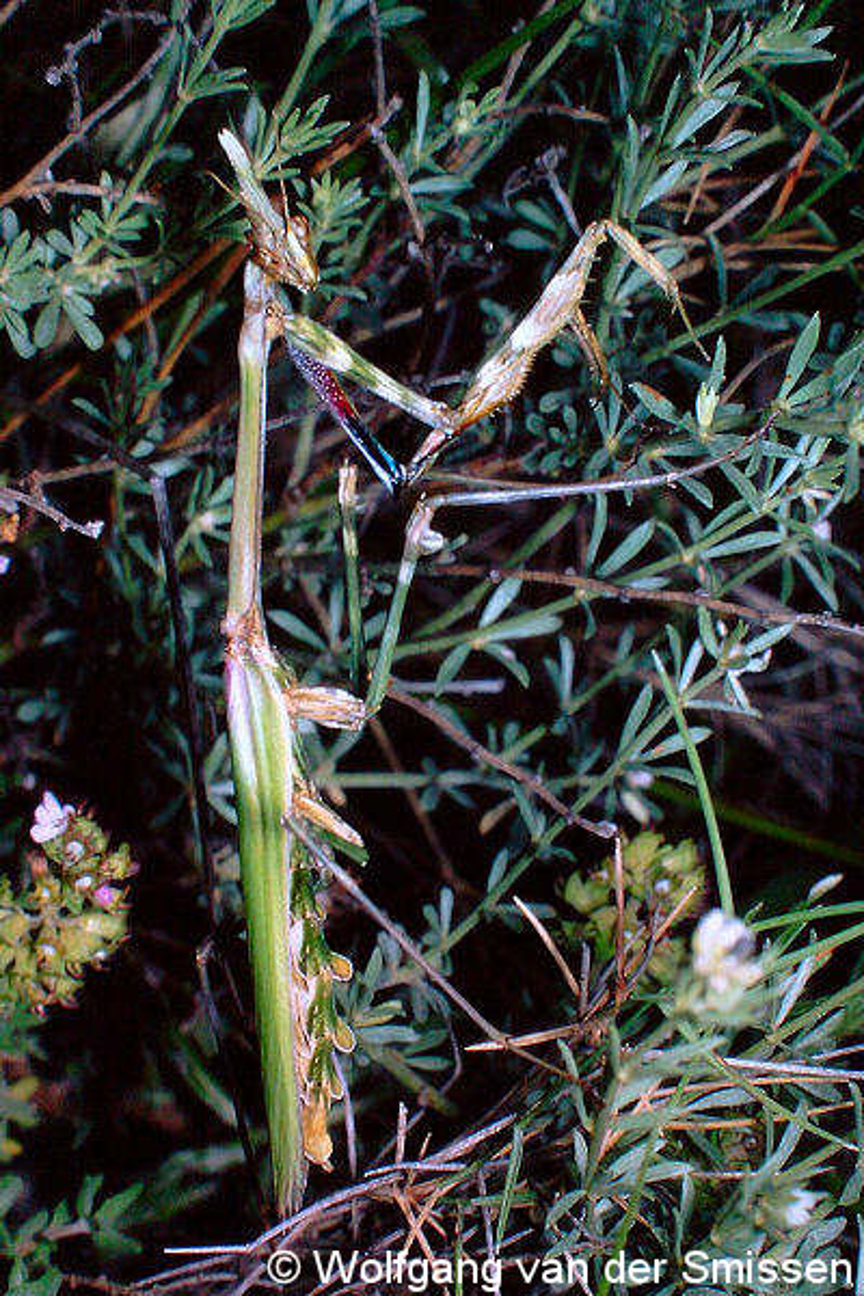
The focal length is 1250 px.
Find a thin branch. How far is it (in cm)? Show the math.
Position in the image: (497, 761)
Edges: (387, 687), (610, 837)
Apparent size = sqrt((610 - 387)^2 + (837 - 687)^2) = 269 px
Actual size: about 1.9 cm
Depth = focal length * actual size / apparent size = 1250 * 1.9 / 269 = 8.8 cm
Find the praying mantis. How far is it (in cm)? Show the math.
Position in the image: (271, 683)
Edges: (279, 1210), (305, 225)
Apparent size = sqrt((305 - 279)^2 + (1210 - 225)^2) = 985 px
Actual size: about 5.9 cm
Depth = focal length * actual size / apparent size = 1250 * 5.9 / 985 = 7.5 cm
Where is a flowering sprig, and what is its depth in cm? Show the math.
Position in the image: (644, 899)
Edges: (590, 942), (696, 852)
Apparent size = sqrt((696 - 590)^2 + (942 - 852)^2) = 139 px
Actual size: about 1.0 cm
Depth = focal length * actual size / apparent size = 1250 * 1.0 / 139 = 9.0 cm
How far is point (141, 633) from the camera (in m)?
0.102
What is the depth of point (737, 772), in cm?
12.8
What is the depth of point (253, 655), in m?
0.077
